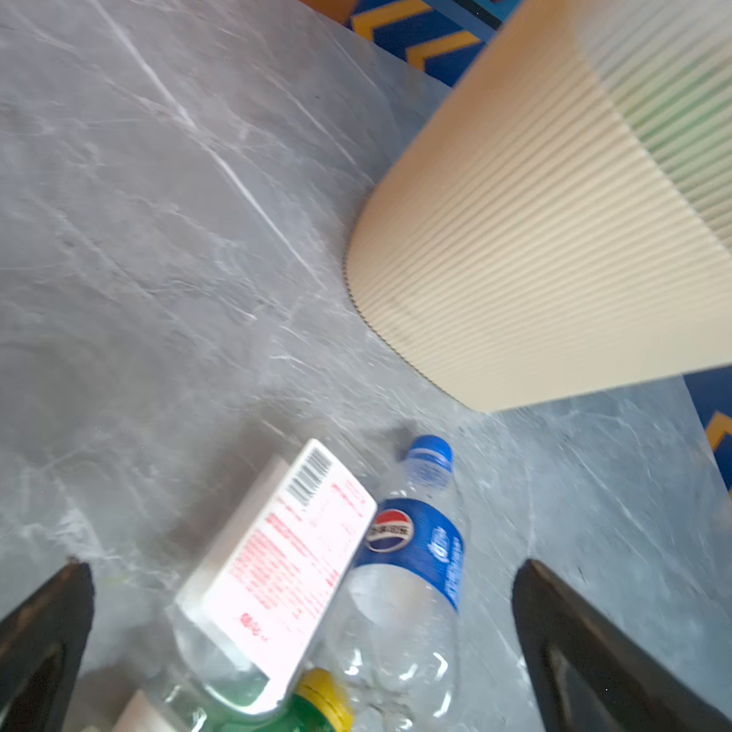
Does the blue-labelled bottle at <390, 624> fail to be farther from the lens than the blue cap at <432, 443>?
a. no b. yes
b
If a flash went off at the camera, which object would its light reach last, the blue-labelled bottle at <390, 624> or the blue cap at <432, 443>?
a. the blue-labelled bottle b. the blue cap
b
